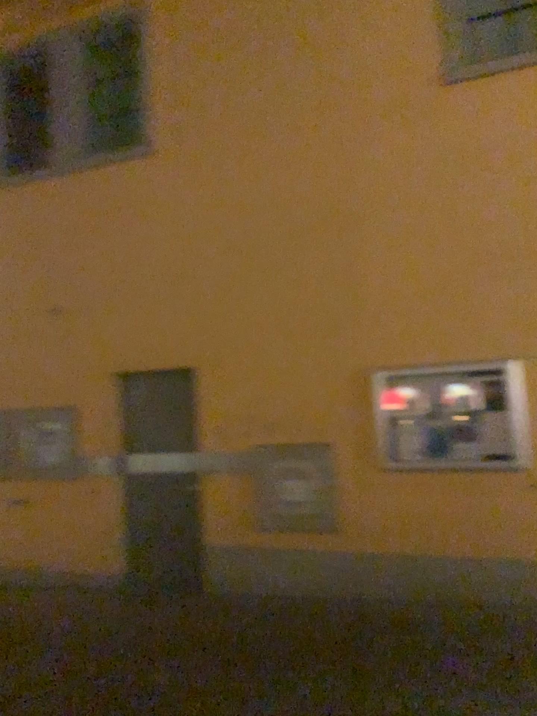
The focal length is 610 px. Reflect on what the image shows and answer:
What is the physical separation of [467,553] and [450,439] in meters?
0.85

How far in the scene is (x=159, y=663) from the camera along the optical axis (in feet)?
12.9

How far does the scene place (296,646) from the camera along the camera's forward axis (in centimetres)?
401

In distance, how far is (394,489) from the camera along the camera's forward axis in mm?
4766

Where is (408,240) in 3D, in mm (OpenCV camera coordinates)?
(1129, -878, 4848)

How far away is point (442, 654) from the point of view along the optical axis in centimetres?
369

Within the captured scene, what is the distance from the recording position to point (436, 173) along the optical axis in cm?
482

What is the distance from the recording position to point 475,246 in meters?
4.66

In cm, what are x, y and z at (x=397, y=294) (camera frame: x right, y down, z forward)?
(104, -45, 485)

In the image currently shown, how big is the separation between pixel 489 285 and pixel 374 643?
106 inches

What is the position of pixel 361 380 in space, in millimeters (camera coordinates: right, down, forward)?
(758, 244, 4906)

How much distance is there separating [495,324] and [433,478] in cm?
126

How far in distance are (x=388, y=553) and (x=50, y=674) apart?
2.55 m

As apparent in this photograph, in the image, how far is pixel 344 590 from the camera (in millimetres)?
4863

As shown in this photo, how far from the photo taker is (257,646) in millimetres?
4070

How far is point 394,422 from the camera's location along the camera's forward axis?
4781mm
